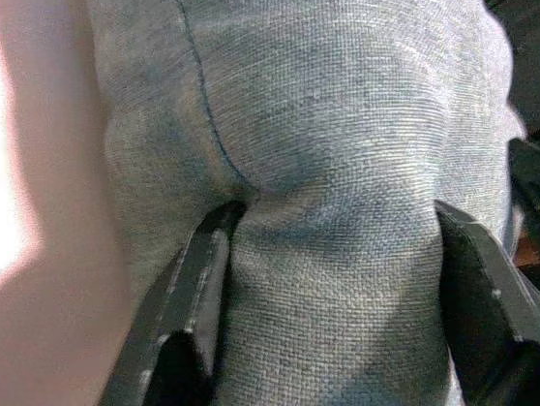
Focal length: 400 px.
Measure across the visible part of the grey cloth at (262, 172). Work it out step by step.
True size ≈ 12.7 cm
Edge pixels: (110, 172), (506, 172)
Size in the image = 506 - 110 = 396 px
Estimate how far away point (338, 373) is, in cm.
7.4
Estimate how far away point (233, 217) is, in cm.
9.0
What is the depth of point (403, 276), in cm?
8.2
